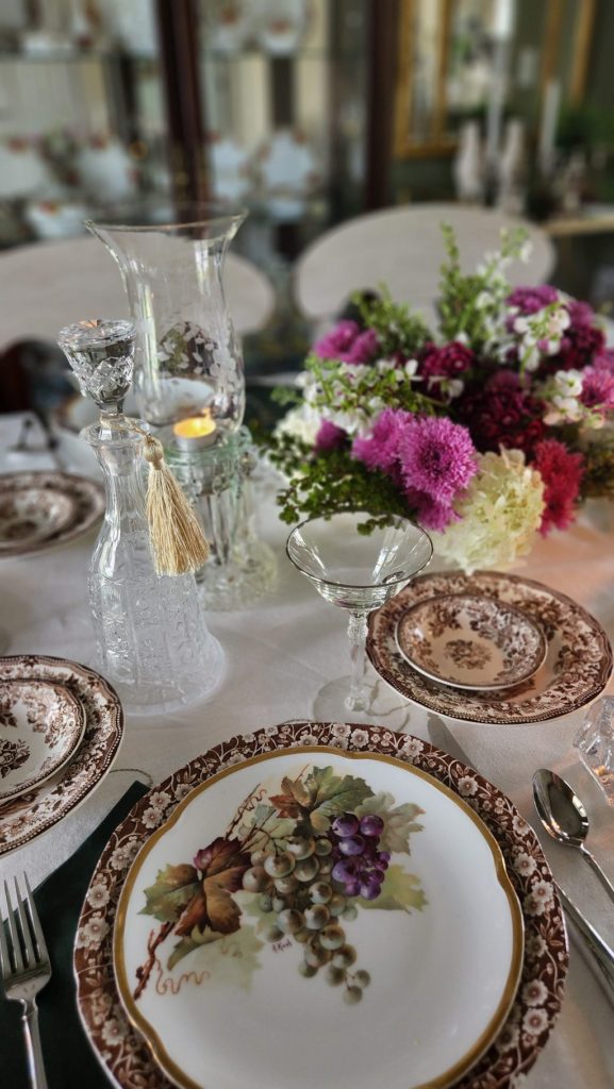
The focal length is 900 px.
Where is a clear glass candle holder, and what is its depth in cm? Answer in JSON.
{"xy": [225, 516], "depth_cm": 75.4}
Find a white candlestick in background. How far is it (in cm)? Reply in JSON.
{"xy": [549, 126], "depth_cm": 240.7}
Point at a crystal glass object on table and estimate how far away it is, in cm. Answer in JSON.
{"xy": [123, 560], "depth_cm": 65.0}
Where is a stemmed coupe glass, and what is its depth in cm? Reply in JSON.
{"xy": [355, 583], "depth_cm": 63.0}
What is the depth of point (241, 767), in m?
0.576
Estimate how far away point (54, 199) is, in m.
1.872
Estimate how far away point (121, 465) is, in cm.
62.4
